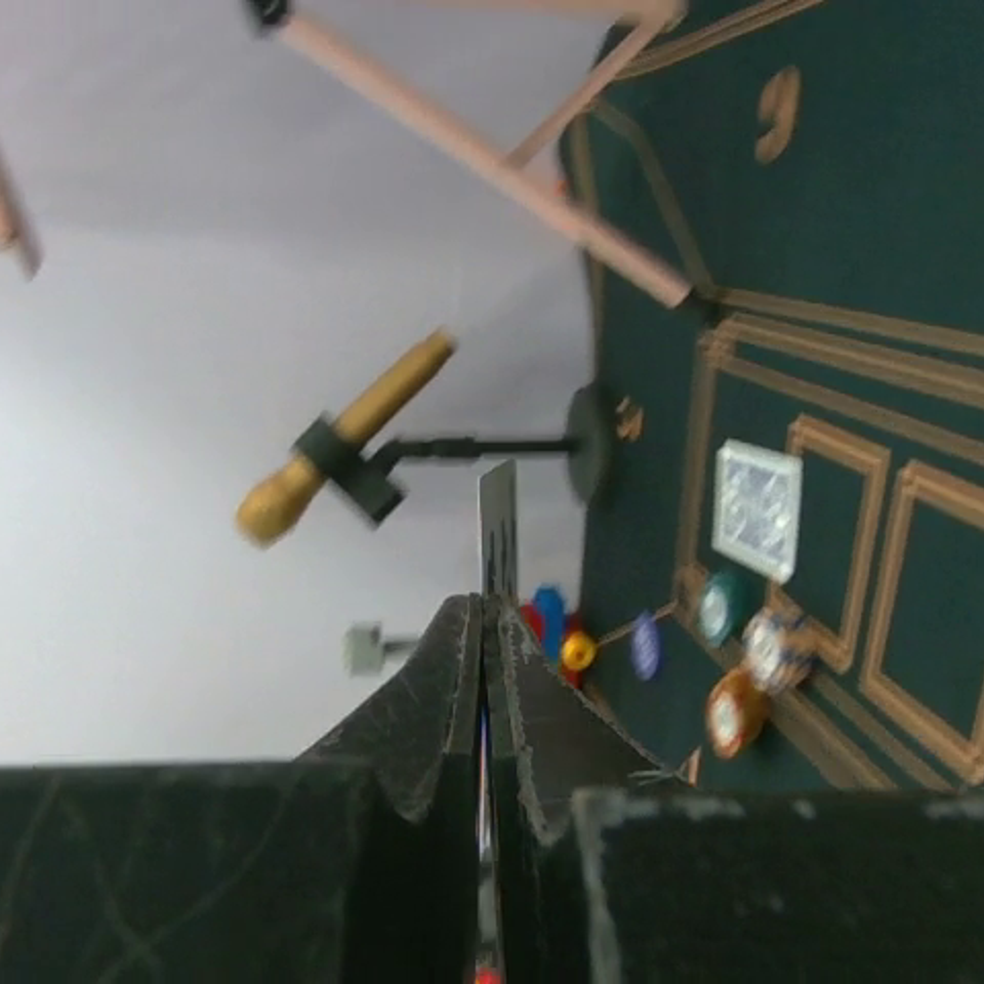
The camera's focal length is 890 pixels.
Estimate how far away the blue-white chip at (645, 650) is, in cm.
66.1
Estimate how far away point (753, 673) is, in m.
0.51
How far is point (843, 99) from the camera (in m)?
0.42
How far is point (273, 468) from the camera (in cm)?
82.2
